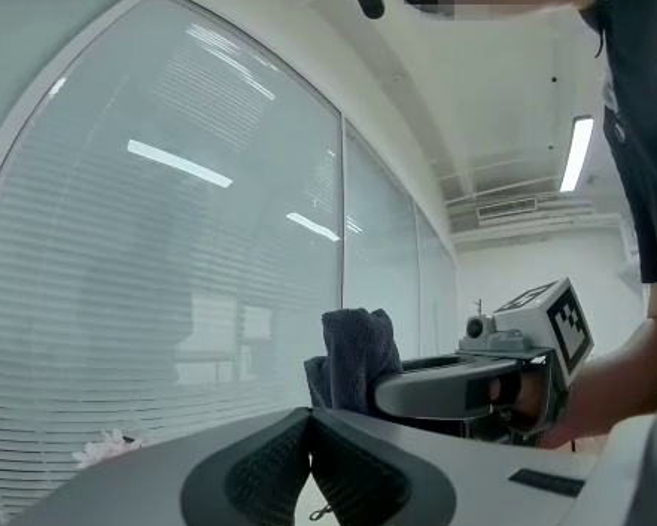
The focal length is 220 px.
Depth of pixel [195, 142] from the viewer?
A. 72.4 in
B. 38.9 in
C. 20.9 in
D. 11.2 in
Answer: C.
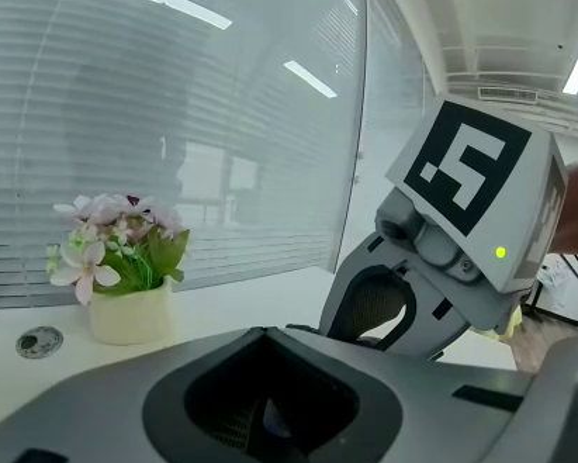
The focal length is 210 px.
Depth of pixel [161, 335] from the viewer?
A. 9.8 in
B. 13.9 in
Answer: A.
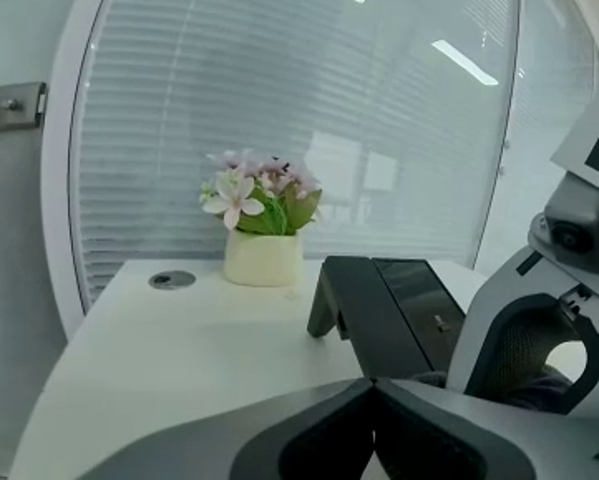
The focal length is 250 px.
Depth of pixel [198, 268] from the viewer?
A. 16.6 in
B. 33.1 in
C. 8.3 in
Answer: A.
